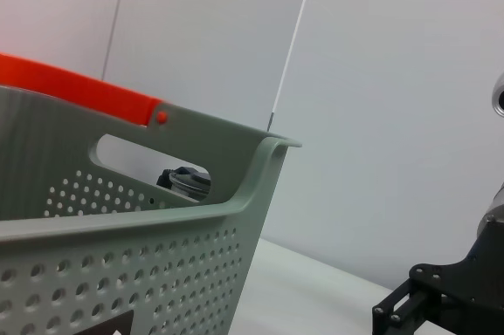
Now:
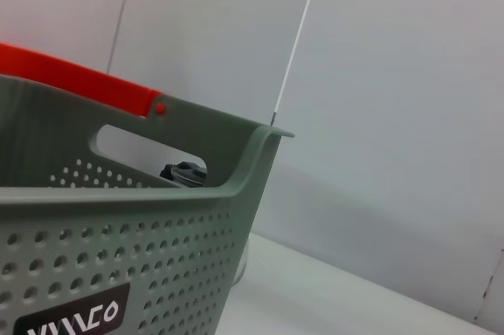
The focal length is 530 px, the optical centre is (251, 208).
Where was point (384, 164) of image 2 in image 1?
[390, 165]
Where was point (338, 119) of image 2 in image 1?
[342, 120]
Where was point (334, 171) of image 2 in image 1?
[338, 172]
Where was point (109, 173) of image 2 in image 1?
[110, 184]
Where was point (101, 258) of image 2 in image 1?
[103, 287]
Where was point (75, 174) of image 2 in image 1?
[75, 185]
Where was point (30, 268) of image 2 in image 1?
[26, 304]
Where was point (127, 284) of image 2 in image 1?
[131, 312]
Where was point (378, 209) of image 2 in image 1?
[384, 211]
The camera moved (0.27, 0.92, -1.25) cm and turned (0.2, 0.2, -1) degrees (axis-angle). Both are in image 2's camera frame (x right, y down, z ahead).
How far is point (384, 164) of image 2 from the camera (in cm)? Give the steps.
In image 1: (390, 165)
Lens distortion: small
Without the rotation = (390, 165) rotated by (-0.2, -0.2, 1) degrees = (389, 169)
Parallax in x = 389 - 384 = 5 px, too small to triangulate
Depth by eye: about 83.2 cm
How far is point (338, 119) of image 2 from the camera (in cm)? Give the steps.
In image 1: (342, 120)
Lens distortion: small
Without the rotation = (342, 120) rotated by (-0.2, -0.2, 1) degrees = (342, 124)
Parallax in y = 124 - 119 = 5 px, too small to triangulate
Depth by eye: about 85.2 cm
